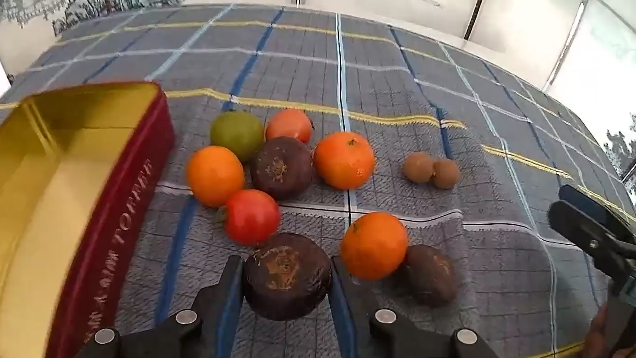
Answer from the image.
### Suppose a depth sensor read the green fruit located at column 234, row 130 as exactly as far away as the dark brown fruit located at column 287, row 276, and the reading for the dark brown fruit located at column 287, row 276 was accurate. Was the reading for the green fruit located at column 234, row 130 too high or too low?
Too low.

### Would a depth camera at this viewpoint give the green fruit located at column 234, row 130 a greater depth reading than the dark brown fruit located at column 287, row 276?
Yes.

